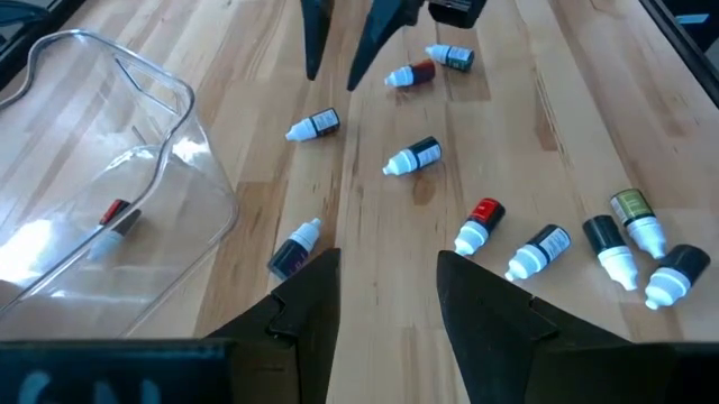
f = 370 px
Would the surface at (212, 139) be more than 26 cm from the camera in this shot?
Yes
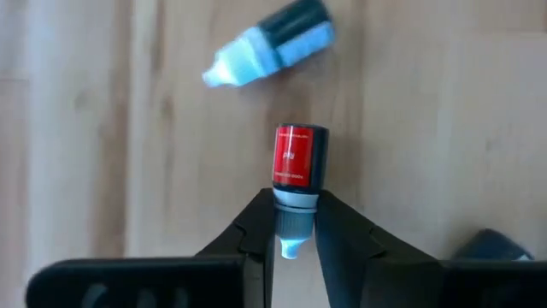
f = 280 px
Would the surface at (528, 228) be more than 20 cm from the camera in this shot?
No
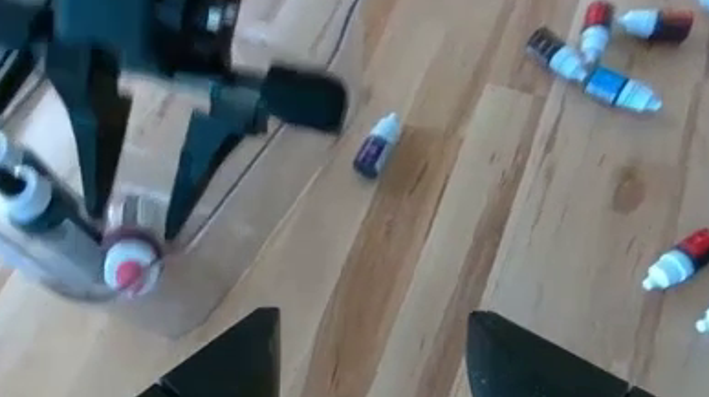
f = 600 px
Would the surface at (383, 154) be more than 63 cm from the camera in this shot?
No
